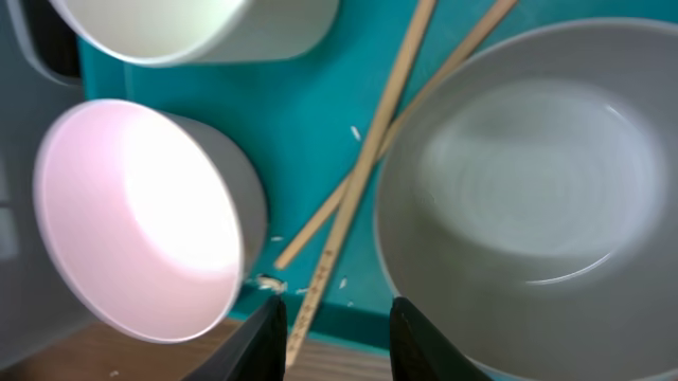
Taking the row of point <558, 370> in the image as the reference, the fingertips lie above it.
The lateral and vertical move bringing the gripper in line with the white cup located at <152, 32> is 0.06 m left and 0.07 m up.
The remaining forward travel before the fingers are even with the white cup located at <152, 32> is 0.05 m.
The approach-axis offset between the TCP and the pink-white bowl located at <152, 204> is 0.11 m.
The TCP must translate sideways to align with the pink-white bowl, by 0.11 m left.
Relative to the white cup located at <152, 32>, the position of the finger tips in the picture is lower.
